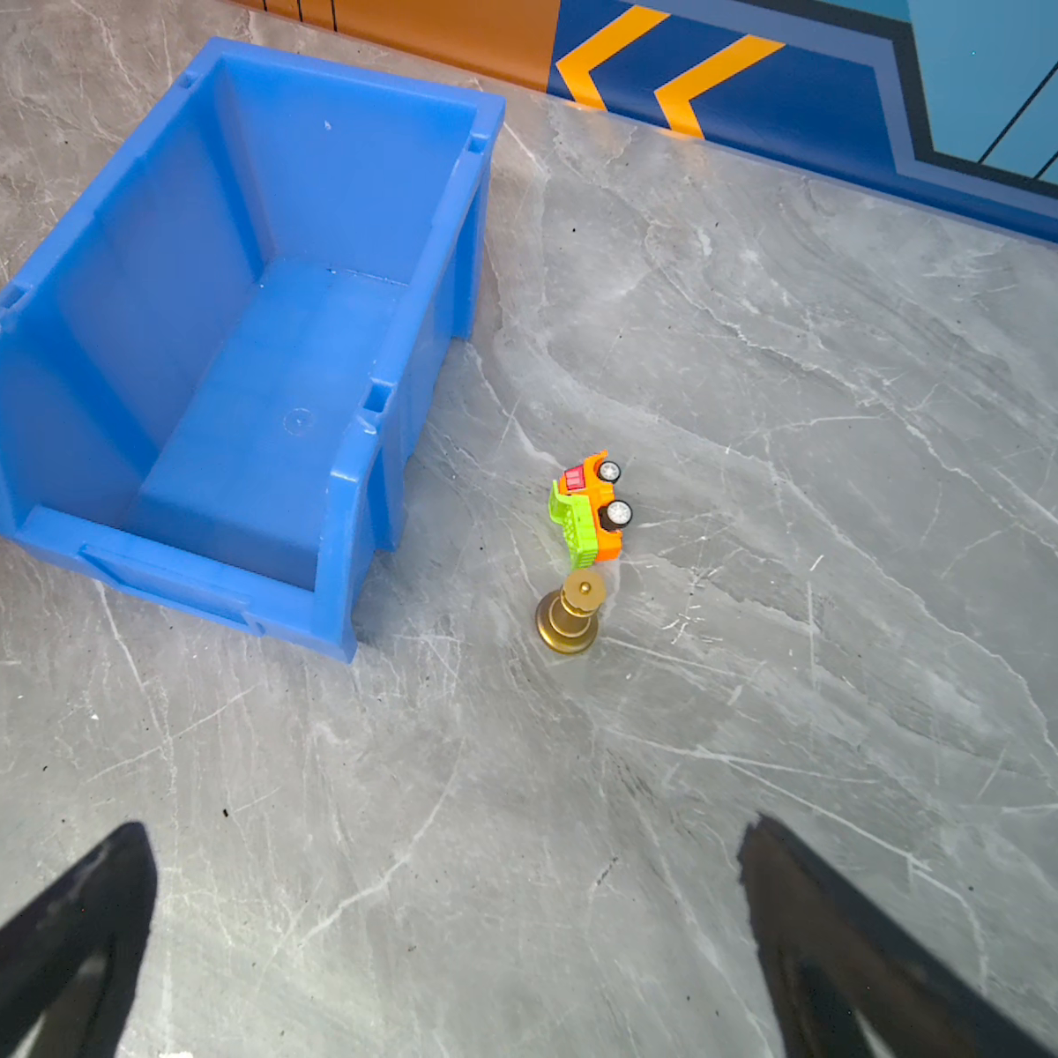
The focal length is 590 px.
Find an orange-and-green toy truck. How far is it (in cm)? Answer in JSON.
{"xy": [588, 512], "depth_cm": 28.5}
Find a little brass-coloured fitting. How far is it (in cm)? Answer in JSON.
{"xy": [570, 604], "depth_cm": 24.6}
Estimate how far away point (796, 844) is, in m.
0.083
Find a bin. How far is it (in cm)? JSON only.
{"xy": [195, 376], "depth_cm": 33.4}
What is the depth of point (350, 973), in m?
0.227
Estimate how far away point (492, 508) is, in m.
0.314
